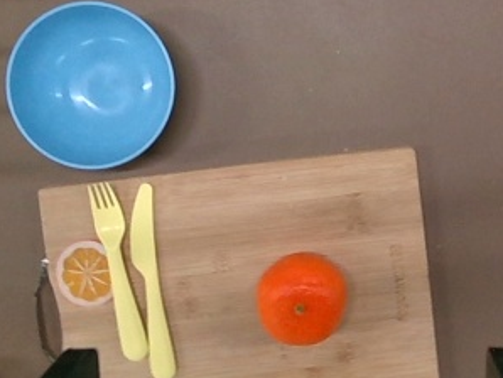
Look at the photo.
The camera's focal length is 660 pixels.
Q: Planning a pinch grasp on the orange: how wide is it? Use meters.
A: 0.072 m.
